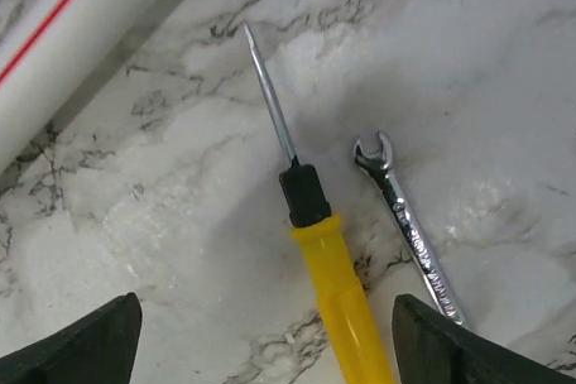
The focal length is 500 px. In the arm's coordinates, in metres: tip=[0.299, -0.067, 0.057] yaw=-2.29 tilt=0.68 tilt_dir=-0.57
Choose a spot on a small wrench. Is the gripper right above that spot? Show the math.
Small wrench: pixel (378, 163)
Going straight down, the gripper lands at: (280, 273)
Gap right in the image ≈ 0.035 m
Gap up in the image ≈ 0.041 m
Image right, in the arm's axes = (cos(yaw), sin(yaw)) = (cos(-2.29), sin(-2.29)) = (-0.659, -0.752)
Image up, in the arm's axes = (-sin(yaw), cos(yaw)) = (0.752, -0.659)
Move = gap right × image right + gap up × image up = 0.035 × (-0.659, -0.752) + 0.041 × (0.752, -0.659) = (0.008, -0.053) m
Target = tip + move = (0.299, -0.067) + (0.008, -0.053) = (0.307, -0.120) m
Length of the move = √(0.008² + (-0.053)²) = 0.054 m
Lined up (within 0.02 m)? 0.054 ≥ 0.02, so no
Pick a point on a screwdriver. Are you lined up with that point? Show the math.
Screwdriver: pixel (345, 311)
Going straight down, the gripper lands at: (280, 273)
Gap right in the image ≈ 0.024 m
Gap up in the image ≈ -0.009 m
Image right, in the arm's axes = (cos(yaw), sin(yaw)) = (cos(-2.29), sin(-2.29)) = (-0.659, -0.752)
Image up, in the arm's axes = (-sin(yaw), cos(yaw)) = (0.752, -0.659)
Move = gap right × image right + gap up × image up = 0.024 × (-0.659, -0.752) + (-0.009) × (0.752, -0.659) = (-0.023, -0.012) m
Target = tip + move = (0.299, -0.067) + (-0.023, -0.012) = (0.276, -0.079) m
Length of the move = √((-0.023)² + (-0.012)²) = 0.026 m
Lined up (within 0.02 m)? 0.026 ≥ 0.02, so no
